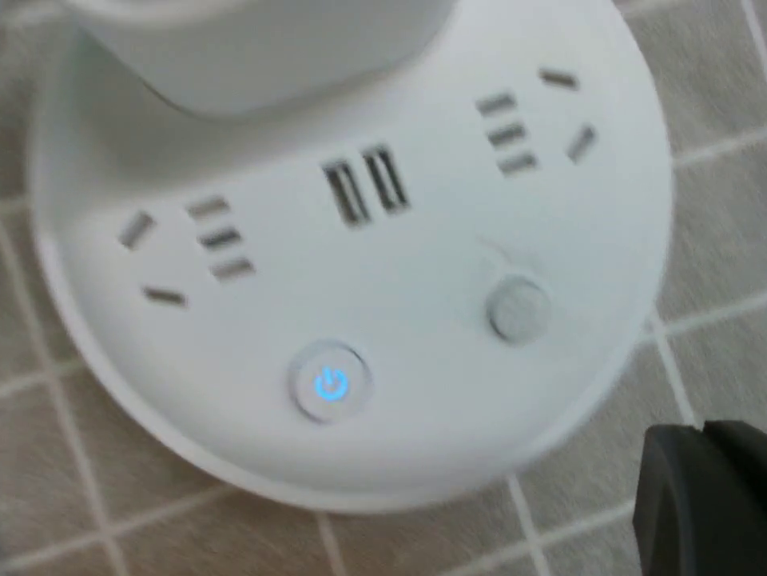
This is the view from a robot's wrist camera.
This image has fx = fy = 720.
Looking from the camera, where would a wedge on the plain grey button at [517, 310] stop it from drifting sideways into the power button at [330, 384], left or right?
a. right b. left
=> b. left
If this photo were flipped vertically, which side would the plain grey button at [517, 310] be on, right or left?
a. left b. right
=> b. right
